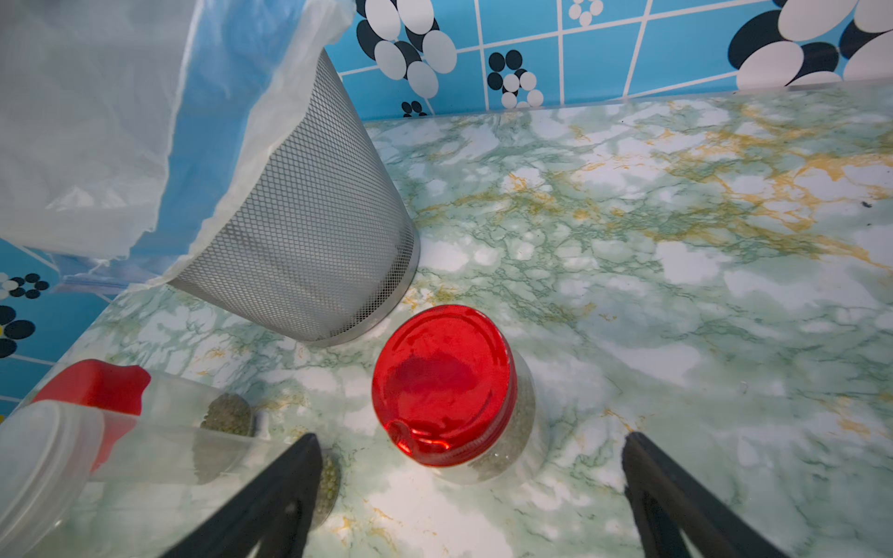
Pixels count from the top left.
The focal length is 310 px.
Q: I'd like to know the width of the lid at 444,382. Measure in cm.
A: 6.1
